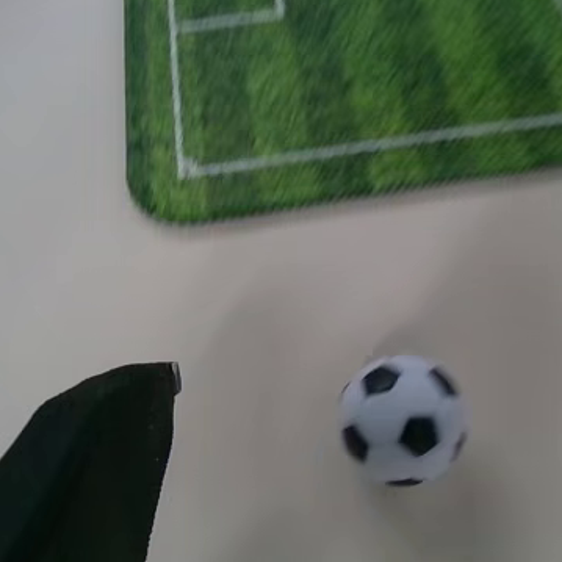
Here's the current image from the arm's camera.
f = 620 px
**What's the actual width across the soccer ball at pixel (401, 415)? (Unit: centimeters) Don't use digits.**
Two centimetres.

